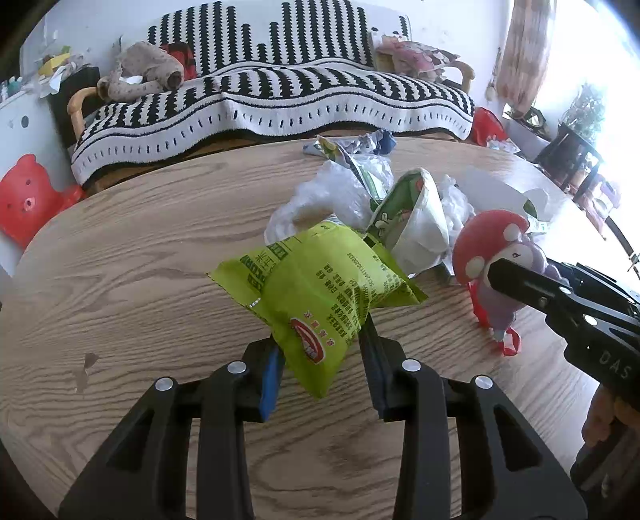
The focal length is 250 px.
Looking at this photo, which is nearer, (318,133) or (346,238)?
(346,238)

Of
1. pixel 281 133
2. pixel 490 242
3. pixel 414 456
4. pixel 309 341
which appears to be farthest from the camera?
pixel 281 133

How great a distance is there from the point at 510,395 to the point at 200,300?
0.246 meters

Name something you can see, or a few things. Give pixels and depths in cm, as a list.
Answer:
- wooden table (119,288): 16.4 cm
- lime-green snack bag (315,296): 9.4 cm

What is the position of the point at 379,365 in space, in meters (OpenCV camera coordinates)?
(0.021, 0.038, 0.081)

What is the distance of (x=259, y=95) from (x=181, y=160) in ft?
1.041

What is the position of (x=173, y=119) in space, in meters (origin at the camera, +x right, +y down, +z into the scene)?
(-0.441, -0.421, 0.548)

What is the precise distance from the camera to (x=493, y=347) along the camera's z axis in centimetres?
14.9

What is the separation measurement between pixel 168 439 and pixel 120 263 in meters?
0.211

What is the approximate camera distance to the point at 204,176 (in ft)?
0.895

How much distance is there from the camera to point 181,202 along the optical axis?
0.239 m

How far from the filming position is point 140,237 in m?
0.204

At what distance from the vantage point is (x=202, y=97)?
1.818 feet

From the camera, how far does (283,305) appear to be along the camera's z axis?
0.096 meters

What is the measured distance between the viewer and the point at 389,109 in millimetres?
727

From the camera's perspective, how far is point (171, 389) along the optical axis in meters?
0.061

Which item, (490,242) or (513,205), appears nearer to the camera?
(490,242)

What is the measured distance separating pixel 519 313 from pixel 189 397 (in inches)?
9.81
